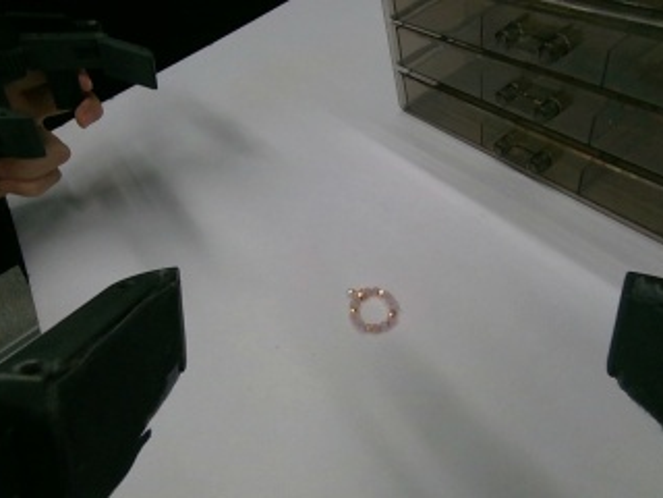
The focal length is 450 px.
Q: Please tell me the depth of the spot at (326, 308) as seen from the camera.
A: 25.4 centimetres.
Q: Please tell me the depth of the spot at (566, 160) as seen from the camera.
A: 23.9 centimetres.
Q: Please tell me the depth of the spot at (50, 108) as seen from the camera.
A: 33.6 centimetres.
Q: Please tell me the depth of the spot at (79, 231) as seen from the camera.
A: 37.3 centimetres.
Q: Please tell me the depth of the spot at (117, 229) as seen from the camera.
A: 36.0 centimetres.
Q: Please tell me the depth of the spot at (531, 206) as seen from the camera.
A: 25.6 centimetres.
